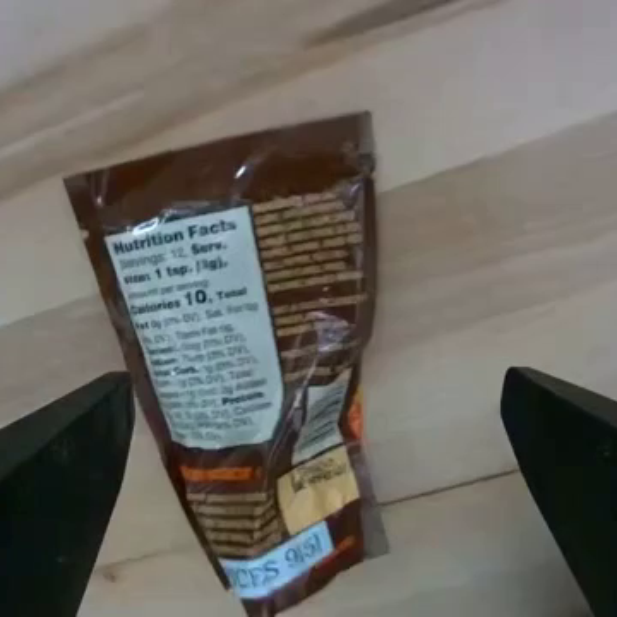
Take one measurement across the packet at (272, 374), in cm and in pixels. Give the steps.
Actual span ≈ 12.6 cm
Edges: (215, 142), (325, 583)
Span in the image = sqrt((325 - 215)^2 + (583 - 142)^2) = 455 px
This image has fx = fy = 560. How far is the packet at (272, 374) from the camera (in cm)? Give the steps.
Distance = focal length * actual span / span in the image = 560 * 12.6 / 455 = 15.5 cm
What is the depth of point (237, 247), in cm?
14.3
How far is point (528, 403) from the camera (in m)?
0.106
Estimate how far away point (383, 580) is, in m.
0.187
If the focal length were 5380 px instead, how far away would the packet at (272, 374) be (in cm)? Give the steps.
Distance = focal length * actual span / span in the image = 5380 * 12.6 / 455 = 149.0 cm
